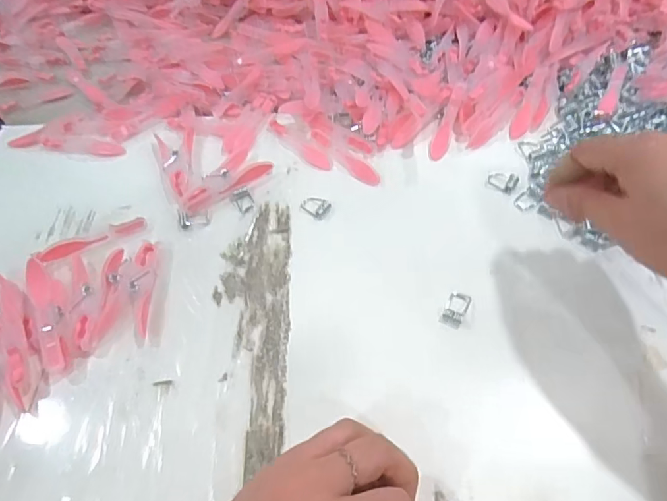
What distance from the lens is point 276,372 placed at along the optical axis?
31.8cm

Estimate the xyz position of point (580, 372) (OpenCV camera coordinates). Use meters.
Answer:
(0.151, 0.075, 0.304)

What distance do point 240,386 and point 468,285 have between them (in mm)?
167

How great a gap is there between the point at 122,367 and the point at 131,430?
4.3 cm

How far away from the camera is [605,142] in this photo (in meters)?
0.265

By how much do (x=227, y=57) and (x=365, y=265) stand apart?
31.1cm

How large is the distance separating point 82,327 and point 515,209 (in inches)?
12.63

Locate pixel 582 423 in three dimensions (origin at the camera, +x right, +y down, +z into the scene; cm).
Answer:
(14.4, 10.0, 28.8)

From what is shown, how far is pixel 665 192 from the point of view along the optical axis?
0.234 meters

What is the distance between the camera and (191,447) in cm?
29.5

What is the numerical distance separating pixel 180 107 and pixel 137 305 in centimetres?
21.1

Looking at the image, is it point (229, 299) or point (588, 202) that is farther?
point (229, 299)

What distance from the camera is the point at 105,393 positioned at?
31.7 centimetres

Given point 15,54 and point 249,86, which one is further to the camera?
point 15,54

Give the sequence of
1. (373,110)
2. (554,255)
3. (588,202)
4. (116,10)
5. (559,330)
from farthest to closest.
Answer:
1. (116,10)
2. (373,110)
3. (554,255)
4. (559,330)
5. (588,202)

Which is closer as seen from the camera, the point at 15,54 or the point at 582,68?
the point at 582,68

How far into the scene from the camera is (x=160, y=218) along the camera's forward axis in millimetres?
392

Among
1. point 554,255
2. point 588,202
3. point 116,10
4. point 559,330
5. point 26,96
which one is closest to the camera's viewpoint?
point 588,202

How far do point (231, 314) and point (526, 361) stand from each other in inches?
7.72

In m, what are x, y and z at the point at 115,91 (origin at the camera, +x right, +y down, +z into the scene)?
(-0.224, -0.163, 0.508)

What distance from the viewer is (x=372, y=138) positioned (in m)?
0.426

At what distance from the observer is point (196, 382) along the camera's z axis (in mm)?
317

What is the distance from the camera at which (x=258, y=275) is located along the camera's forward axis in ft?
1.180
